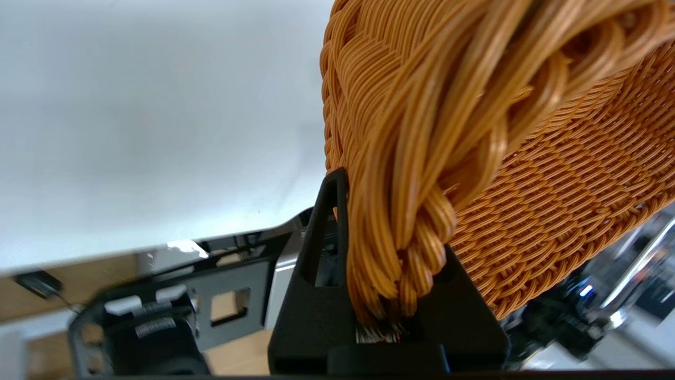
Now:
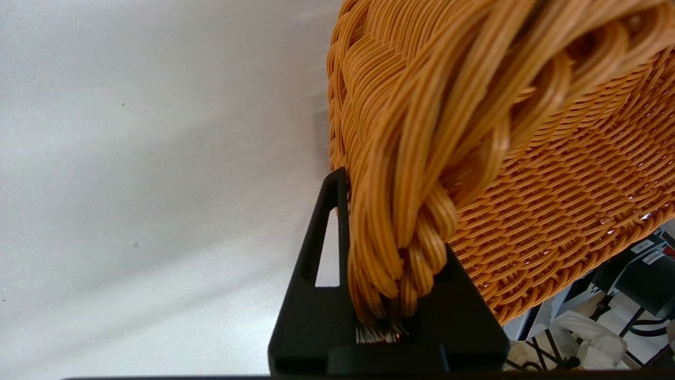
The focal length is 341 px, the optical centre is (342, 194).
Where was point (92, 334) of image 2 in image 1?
[182, 52]
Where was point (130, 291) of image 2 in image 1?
[219, 32]
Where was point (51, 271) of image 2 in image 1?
out of view
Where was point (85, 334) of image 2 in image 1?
[179, 49]
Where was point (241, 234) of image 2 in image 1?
[288, 32]
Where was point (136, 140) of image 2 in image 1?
out of view
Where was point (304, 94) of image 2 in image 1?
out of view
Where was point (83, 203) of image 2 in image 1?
out of view
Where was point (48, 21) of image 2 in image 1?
out of view
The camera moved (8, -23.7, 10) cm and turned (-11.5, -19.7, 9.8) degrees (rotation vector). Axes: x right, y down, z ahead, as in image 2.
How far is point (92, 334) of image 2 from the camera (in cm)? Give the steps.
Match in image 1: (182, 52)
Lens distortion: small
Without the rotation = (182, 52) rotated by (11.5, 19.7, -9.8) degrees = (274, 5)
Disparity in y = 5 - 334 = -329 px
Pixels from centre = 5 - 194 = -189 px
Depth = (focal length · move down - pixels from centre · move ahead) / disparity = (341 · (-23.7) - (-189) · 10) / (-329) = (-8081.7 - (-1890)) / (-329) = -6191.7 / (-329) = 18.8 cm
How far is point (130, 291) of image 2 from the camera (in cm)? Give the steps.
Match in image 1: (219, 32)
Lens distortion: small
Without the rotation = (219, 32) rotated by (11.5, 19.7, -9.8) degrees = (302, -29)
Disparity in y = -29 - 291 = -320 px
Pixels from centre = -29 - 194 = -223 px
Depth = (focal length · move down - pixels from centre · move ahead) / disparity = (341 · (-23.7) - (-223) · 10) / (-320) = (-8081.7 - (-2230)) / (-320) = -5851.7 / (-320) = 18.3 cm
